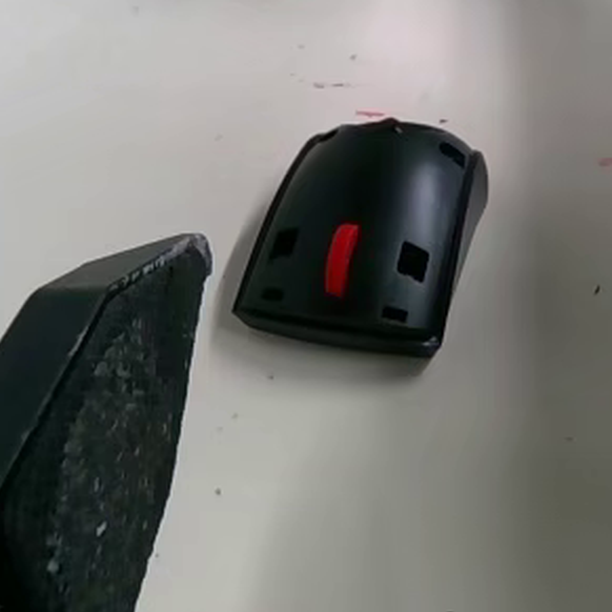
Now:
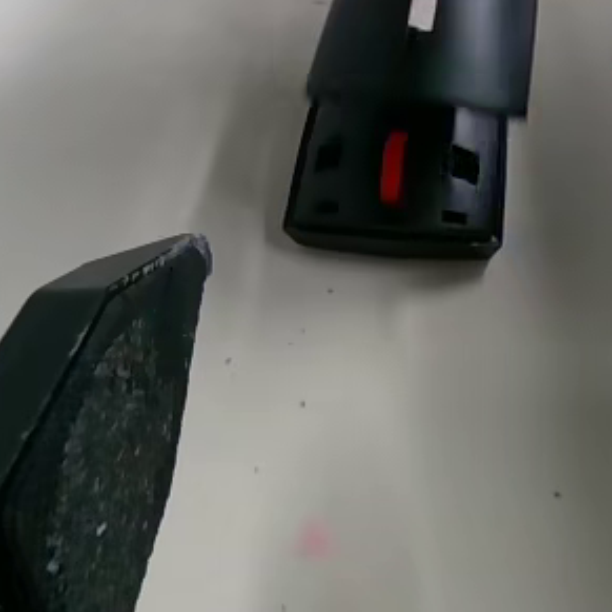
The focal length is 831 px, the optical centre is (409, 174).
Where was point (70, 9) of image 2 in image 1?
[89, 81]
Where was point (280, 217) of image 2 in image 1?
[232, 300]
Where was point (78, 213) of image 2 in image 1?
[51, 280]
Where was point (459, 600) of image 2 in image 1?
out of view
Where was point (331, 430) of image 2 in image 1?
[238, 519]
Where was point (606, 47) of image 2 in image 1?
[594, 147]
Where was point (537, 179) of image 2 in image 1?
[497, 279]
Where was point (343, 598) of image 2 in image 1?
out of view
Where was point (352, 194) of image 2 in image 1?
[300, 283]
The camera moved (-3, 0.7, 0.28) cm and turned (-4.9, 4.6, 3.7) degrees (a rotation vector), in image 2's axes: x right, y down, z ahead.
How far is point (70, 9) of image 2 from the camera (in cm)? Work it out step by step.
Same point in image 1: (89, 81)
Lens distortion: small
Without the rotation = (89, 81) rotated by (4.9, -4.6, -3.7) degrees = (-3, 28)
Parallax in x = -3 - 70 = -73 px
Pixels from centre = -3 - 409 = -412 px
Depth = (focal length * move right - pixels from centre * move ahead) / parallax = (831 * (-3) - (-412) * 0.28) / (-73) = (-2493 - (-115.36)) / (-73) = -2377.64 / (-73) = 32.6 cm
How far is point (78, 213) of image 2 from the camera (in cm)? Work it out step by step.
Same point in image 1: (51, 280)
Lens distortion: small
Without the rotation = (51, 280) rotated by (4.9, -4.6, -3.7) degrees = (-22, 237)
Parallax in x = -22 - 78 = -100 px
Pixels from centre = -22 - 409 = -431 px
Depth = (focal length * move right - pixels from centre * move ahead) / parallax = (831 * (-3) - (-431) * 0.28) / (-100) = (-2493 - (-120.68)) / (-100) = -2372.32 / (-100) = 23.7 cm
